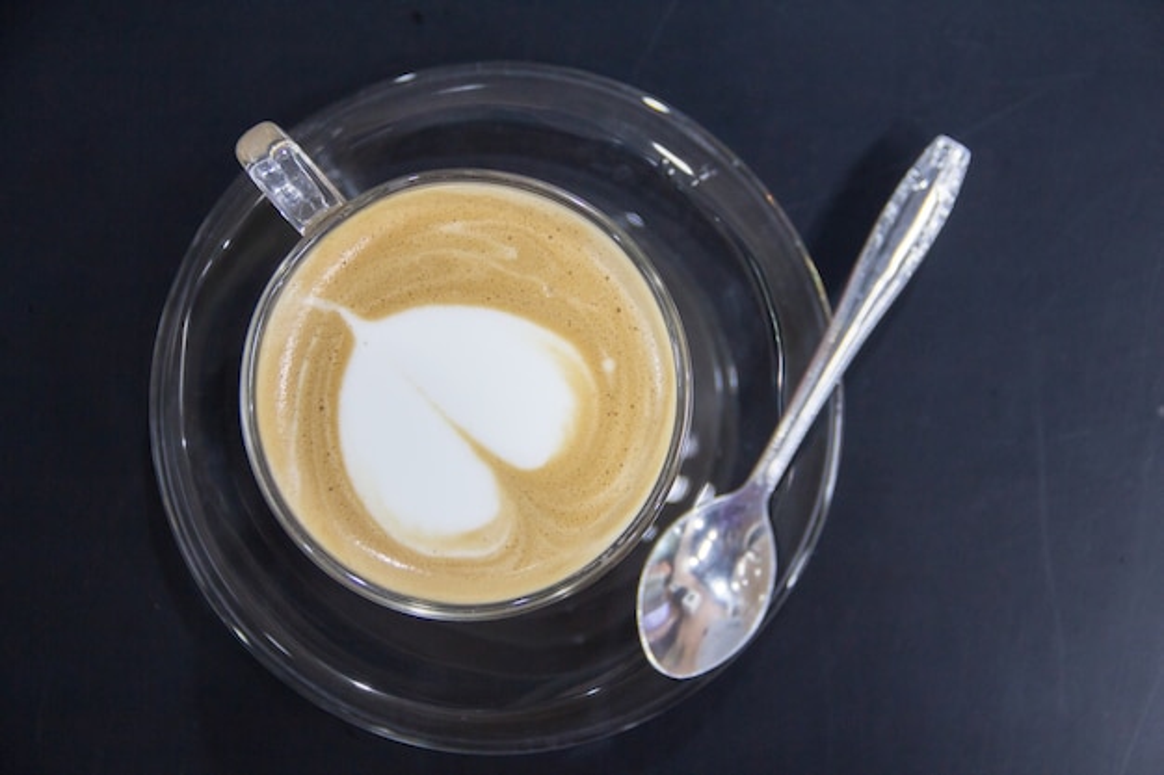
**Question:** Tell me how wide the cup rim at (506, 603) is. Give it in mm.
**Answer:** 89 mm

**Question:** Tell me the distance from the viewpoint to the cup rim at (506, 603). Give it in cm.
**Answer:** 34.8 cm

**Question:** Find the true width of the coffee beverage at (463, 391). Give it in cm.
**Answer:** 8.5 cm

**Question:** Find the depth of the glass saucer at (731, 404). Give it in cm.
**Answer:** 36.0 cm

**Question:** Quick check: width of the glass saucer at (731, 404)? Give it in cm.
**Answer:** 14.2 cm

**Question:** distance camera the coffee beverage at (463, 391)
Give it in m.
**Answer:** 0.343 m

